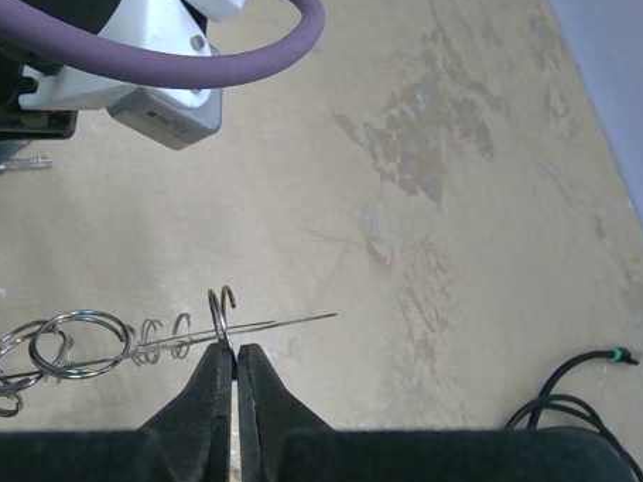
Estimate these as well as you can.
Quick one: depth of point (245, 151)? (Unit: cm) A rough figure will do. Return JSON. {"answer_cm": 42}
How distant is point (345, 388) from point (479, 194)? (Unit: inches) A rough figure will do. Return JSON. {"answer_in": 9}
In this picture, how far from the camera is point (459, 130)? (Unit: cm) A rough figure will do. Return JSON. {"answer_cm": 55}
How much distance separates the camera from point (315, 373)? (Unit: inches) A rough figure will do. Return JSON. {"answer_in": 16}
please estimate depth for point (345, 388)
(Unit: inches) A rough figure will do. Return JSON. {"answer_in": 17}
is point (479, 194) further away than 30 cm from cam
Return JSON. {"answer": true}
